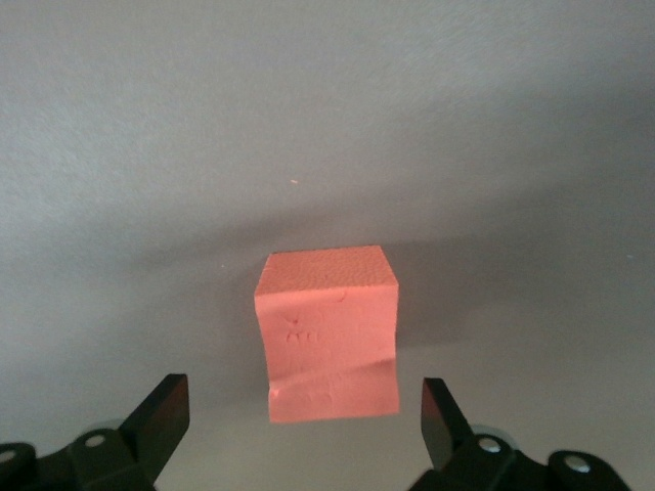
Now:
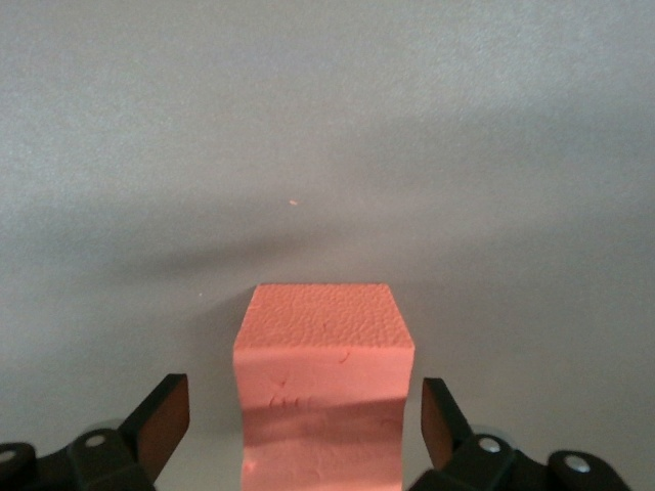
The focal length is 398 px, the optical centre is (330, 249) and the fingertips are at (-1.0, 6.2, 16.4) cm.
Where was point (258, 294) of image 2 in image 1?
[270, 259]
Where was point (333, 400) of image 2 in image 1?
[337, 332]
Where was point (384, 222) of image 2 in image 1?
[373, 192]
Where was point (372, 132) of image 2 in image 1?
[354, 116]
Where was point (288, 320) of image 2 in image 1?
[296, 275]
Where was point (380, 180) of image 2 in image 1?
[366, 157]
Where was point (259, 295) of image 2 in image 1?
[271, 260]
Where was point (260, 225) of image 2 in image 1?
[268, 203]
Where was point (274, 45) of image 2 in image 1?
[268, 50]
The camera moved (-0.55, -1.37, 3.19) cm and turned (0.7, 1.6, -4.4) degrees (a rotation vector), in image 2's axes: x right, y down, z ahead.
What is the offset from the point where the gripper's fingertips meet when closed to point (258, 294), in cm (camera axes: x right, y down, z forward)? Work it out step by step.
Same point in image 1: (270, 259)
Lens distortion: small
Without the rotation = (270, 259) rotated by (-0.7, -1.6, 4.4) degrees = (258, 259)
Disparity in y = 259 − 294 = -35 px
Pixels from centre = 259 − 249 = 10 px
Depth = (focal length × move down − pixels from centre × move ahead) / disparity = (398 × (-1.37) − 10 × 3.19) / (-35) = (-545.26 − 31.9) / (-35) = -577.16 / (-35) = 16.5 cm
Right of the camera = (x − centre x) × depth / focal length = (258 − 330) × 16.5 / 398 = -3.0 cm
Down from the camera = (y − centre y) × depth / focal length = (294 − 249) × 16.5 / 398 = 1.9 cm
From the fingertips = (right, down, depth) − fingertips = (-3.0, 1.9, 16.5) − (-1.0, 6.2, 16.4) = (-2.0, -4.3, 0.1) cm
Would the fingertips close on that exact spot? no
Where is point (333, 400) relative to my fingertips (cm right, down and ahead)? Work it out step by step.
Same point in image 1: (337, 332)
Lens distortion: small
Without the rotation = (337, 332) rotated by (-0.7, -1.6, 4.4) degrees = (319, 337)
Disparity in y = 337 − 400 = -63 px
Pixels from centre = 337 − 249 = 88 px
Depth = (focal length × move down − pixels from centre × move ahead) / disparity = (398 × (-1.37) − 88 × 3.19) / (-63) = (-545.26 − 280.72) / (-63) = -825.98 / (-63) = 13.1 cm
Right of the camera = (x − centre x) × depth / focal length = (333 − 330) × 13.1 / 398 = 0.1 cm
Down from the camera = (y − centre y) × depth / focal length = (400 − 249) × 13.1 / 398 = 5.0 cm
From the fingertips = (right, down, depth) − fingertips = (0.1, 5.0, 13.1) − (-1.0, 6.2, 16.4) = (1.1, -1.2, -3.3) cm
Would the fingertips close on that exact spot? maybe
